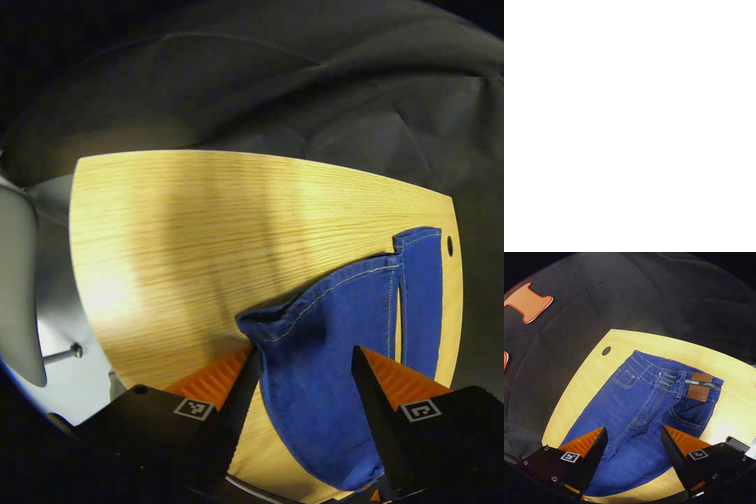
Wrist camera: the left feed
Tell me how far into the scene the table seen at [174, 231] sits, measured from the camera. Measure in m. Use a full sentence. The table seen at [174, 231] sits 0.135 meters from the camera.
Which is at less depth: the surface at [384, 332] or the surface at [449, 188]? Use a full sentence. Of the surface at [384, 332] and the surface at [449, 188], the one in front from the camera's view is the surface at [384, 332].
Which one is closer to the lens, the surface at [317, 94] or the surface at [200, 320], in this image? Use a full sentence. In this photo, of the surface at [317, 94] and the surface at [200, 320], the one closer to the camera is the surface at [200, 320].
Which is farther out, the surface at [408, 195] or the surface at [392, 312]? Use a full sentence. Depth comparison of the surface at [408, 195] and the surface at [392, 312]: the farther is the surface at [408, 195].
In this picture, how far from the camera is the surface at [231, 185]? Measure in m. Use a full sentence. The surface at [231, 185] lies at roughly 0.155 meters from the camera.
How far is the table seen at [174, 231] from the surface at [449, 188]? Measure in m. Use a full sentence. distance from the table seen at [174, 231] to the surface at [449, 188] is roughly 0.725 meters
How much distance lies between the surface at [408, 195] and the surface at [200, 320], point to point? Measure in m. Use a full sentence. The 3D distance between the surface at [408, 195] and the surface at [200, 320] comes to 0.364 meters.
